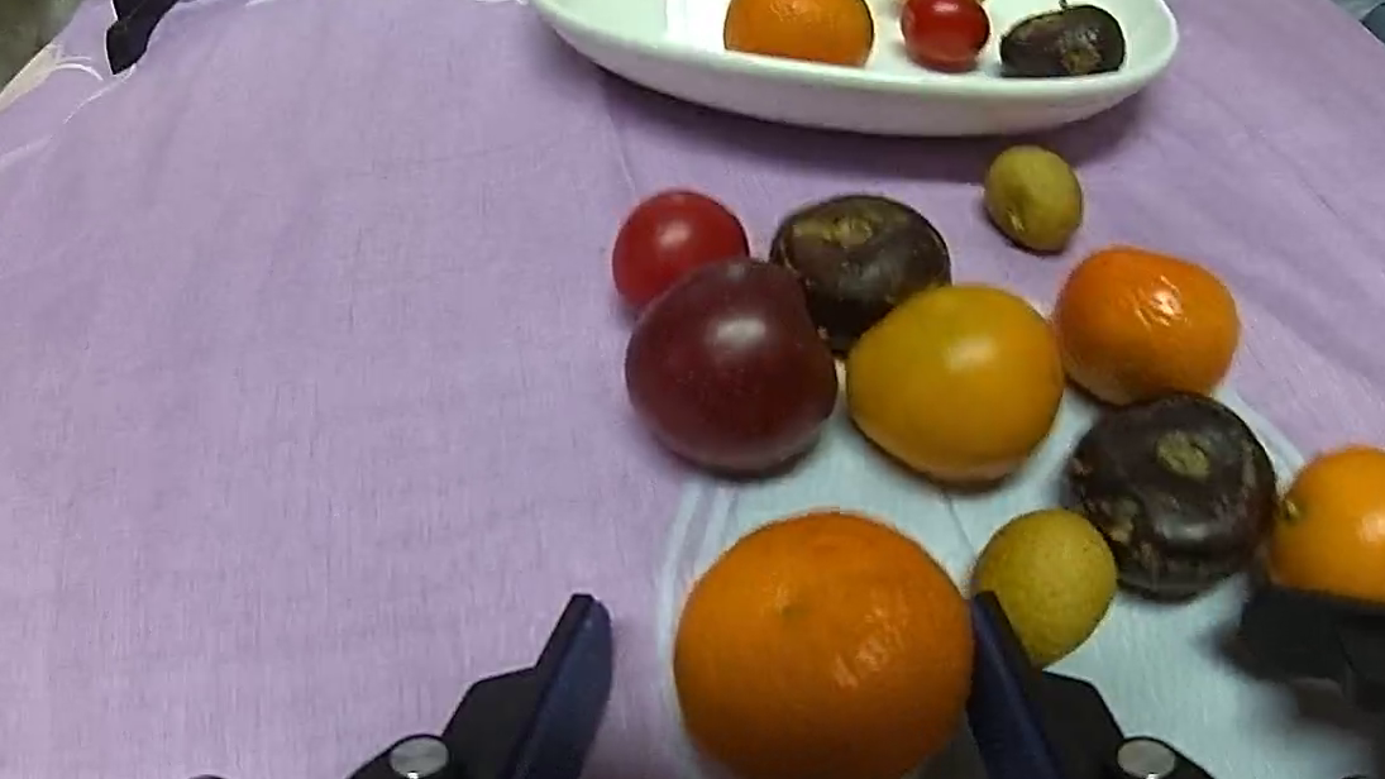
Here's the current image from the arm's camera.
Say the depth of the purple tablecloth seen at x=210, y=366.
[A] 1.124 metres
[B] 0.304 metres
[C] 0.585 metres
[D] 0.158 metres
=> [D]
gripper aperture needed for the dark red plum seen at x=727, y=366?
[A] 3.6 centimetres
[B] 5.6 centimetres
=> [A]
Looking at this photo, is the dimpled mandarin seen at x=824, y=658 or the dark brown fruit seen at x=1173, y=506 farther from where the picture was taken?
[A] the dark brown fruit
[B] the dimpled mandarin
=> [A]
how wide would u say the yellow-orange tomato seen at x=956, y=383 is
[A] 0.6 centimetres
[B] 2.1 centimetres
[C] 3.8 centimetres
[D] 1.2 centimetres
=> [C]
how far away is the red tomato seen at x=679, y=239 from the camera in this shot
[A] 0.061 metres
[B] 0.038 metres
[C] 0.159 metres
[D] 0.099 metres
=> [C]
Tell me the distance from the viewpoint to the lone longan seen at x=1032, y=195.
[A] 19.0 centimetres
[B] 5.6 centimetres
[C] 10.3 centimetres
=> [A]
